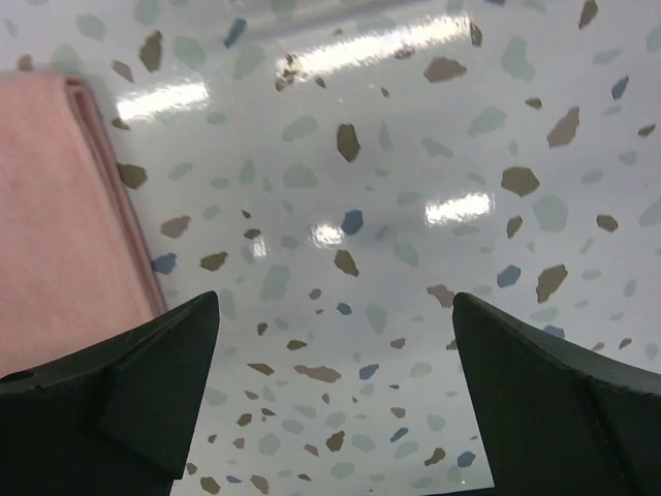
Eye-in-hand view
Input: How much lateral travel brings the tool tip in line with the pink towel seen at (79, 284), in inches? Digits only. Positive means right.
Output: -6.2
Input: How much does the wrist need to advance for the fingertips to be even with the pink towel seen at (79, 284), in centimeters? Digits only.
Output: 6.1
